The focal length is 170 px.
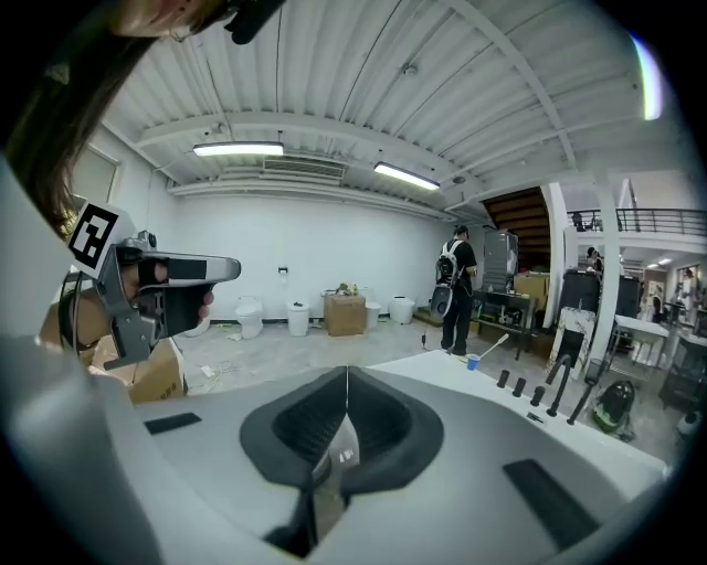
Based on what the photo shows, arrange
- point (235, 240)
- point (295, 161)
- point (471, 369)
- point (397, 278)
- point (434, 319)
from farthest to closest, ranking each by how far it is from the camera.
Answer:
point (397, 278)
point (434, 319)
point (235, 240)
point (295, 161)
point (471, 369)

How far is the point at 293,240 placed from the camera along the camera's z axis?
9.710 ft

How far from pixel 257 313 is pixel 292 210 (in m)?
1.957

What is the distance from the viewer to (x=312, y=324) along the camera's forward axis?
302.8 cm

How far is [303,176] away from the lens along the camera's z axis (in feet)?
7.800

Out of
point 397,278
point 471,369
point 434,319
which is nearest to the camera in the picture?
point 471,369

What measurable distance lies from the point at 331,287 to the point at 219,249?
7.407 ft

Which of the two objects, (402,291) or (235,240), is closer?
(235,240)

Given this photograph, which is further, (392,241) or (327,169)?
(392,241)

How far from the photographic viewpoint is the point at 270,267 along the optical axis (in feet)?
9.481

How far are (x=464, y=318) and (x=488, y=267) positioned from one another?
5.308 ft

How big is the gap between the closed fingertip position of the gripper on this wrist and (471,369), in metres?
1.037

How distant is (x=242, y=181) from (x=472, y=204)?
4.424m

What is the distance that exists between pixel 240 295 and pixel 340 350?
2.123m

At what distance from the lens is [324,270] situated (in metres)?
3.202

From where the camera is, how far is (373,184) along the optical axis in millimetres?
3082

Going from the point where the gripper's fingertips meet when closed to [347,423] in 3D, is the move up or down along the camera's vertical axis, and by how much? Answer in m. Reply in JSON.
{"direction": "down", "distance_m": 0.594}

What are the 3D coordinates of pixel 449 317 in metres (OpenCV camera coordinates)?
(1.330, 0.417, 2.027)

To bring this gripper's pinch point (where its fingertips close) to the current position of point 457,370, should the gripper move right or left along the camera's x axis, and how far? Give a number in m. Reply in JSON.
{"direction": "right", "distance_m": 0.625}

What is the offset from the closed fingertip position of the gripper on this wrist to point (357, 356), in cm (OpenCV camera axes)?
(10.1, 83.5, 189.0)

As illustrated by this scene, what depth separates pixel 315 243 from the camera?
3088mm

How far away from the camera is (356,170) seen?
8.528ft

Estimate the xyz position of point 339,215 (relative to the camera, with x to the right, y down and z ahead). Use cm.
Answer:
(-20.3, -140.6, 316.6)

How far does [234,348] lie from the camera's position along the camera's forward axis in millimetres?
1931

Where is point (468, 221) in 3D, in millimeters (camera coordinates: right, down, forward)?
(3292, -1802, 3871)

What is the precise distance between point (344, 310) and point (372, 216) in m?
2.108

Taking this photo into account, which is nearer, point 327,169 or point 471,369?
point 471,369
